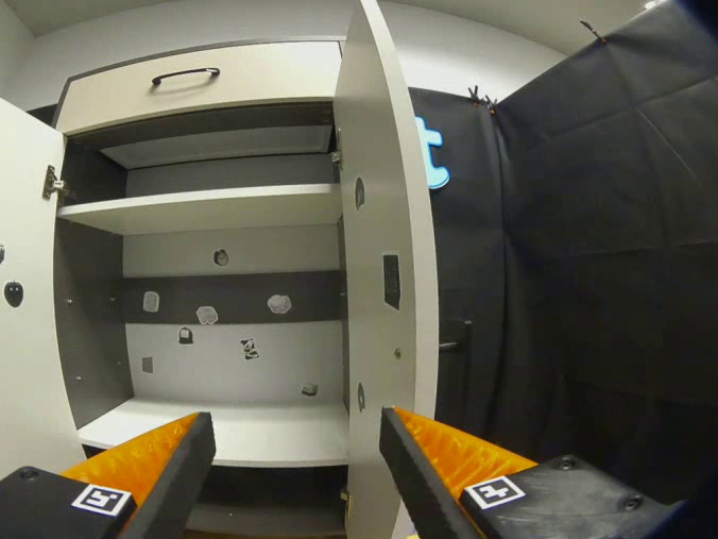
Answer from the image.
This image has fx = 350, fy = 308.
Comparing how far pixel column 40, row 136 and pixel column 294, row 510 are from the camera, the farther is pixel column 294, row 510.
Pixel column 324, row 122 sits 53.2 cm from the camera.
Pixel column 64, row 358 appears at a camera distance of 36.7 cm.
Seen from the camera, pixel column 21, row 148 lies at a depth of 26.2 cm.
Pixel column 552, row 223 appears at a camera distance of 91.4 cm.
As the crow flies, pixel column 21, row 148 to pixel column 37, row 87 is 127.1 cm.
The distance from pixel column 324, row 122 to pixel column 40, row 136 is 46.6 cm.
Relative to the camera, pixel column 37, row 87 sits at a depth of 76.9 cm.
